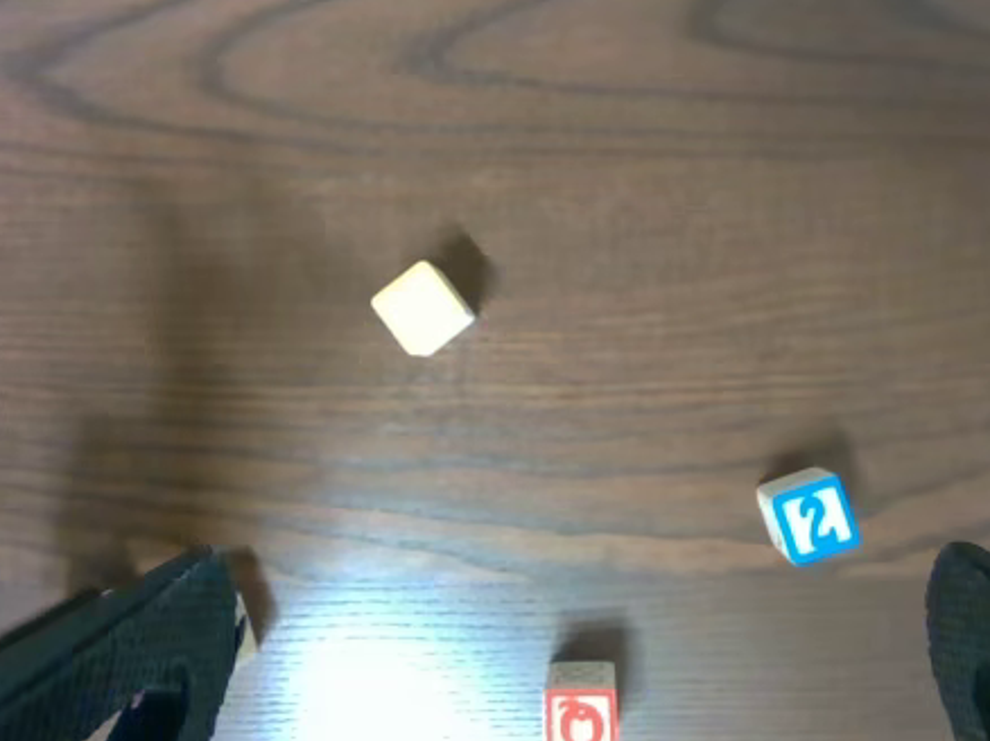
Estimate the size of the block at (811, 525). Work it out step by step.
Real size ≈ 3.4 cm
Edge pixels: (794, 475), (822, 556)
Size in the image = √((822 − 794)² + (556 − 475)²) = 86 px
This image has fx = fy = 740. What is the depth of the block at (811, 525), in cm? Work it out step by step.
Distance from the camera = focal length × real size ÷ size in the image = 740 × 3.4 ÷ 86 = 29.3 cm
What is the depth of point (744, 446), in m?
0.332
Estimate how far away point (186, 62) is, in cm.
35.6
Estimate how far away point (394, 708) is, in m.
0.331
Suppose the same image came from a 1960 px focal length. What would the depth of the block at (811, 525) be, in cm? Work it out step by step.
Distance from the camera = focal length × real size ÷ size in the image = 1960 × 3.4 ÷ 86 = 77.5 cm
